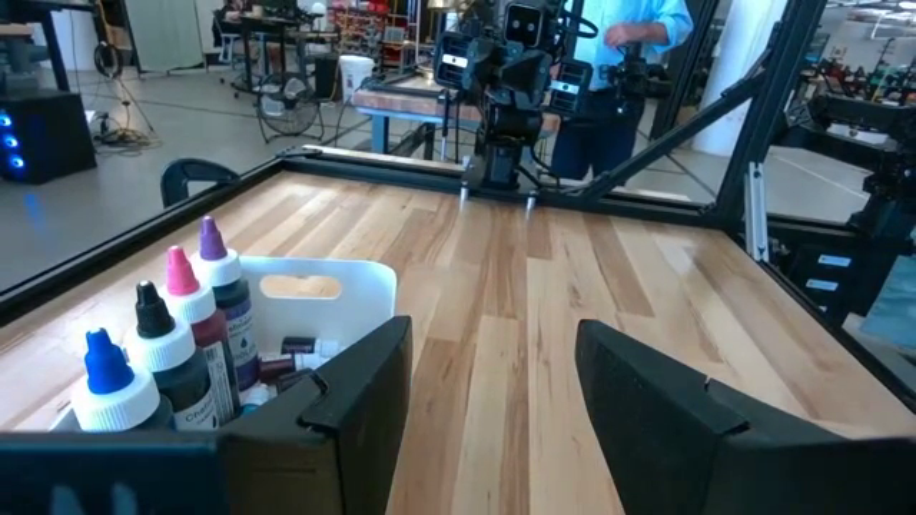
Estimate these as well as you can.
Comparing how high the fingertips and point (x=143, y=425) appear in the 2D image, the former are higher.
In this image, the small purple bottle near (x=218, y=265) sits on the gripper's left.
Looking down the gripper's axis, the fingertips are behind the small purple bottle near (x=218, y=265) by 16.3 cm.
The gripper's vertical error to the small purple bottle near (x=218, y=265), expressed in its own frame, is 4.1 cm down.
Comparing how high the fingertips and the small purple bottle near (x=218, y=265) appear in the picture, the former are lower.
